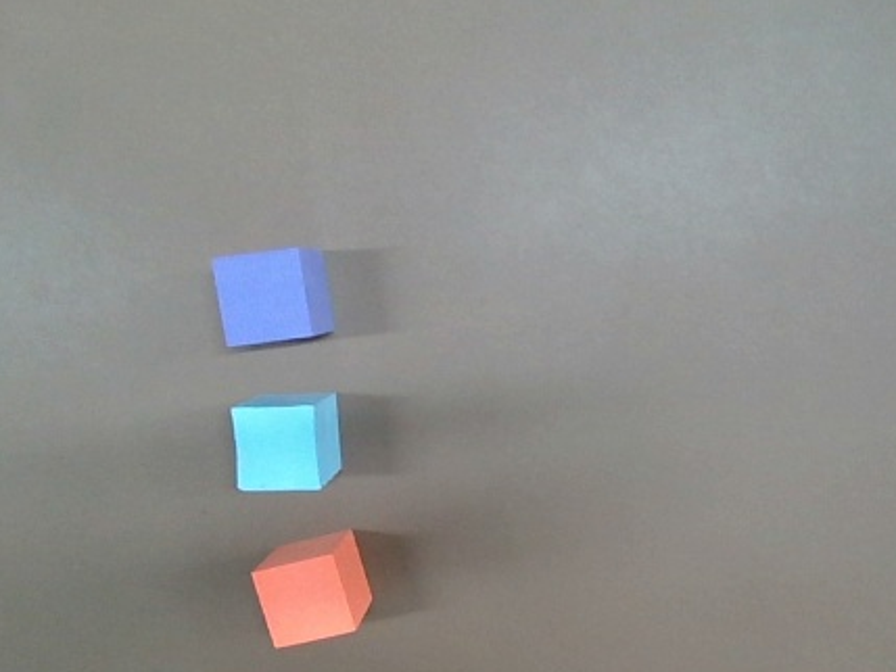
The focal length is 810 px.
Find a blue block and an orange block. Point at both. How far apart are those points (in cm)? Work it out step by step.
Blue block: pixel (274, 293), depth ~ 54.0 cm
Orange block: pixel (312, 581), depth ~ 57.6 cm
Offset in the image plane ~ 20.1 cm
Depth offset = 57.6 - 54.0 = 3.6 cm
Distance = sqrt(offset in the image plane**2 + depth offset**2) = sqrt(20.1**2 + 3.6**2) = 20.4 cm
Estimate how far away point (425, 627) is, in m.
0.644
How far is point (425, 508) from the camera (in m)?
0.626
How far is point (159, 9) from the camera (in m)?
0.563
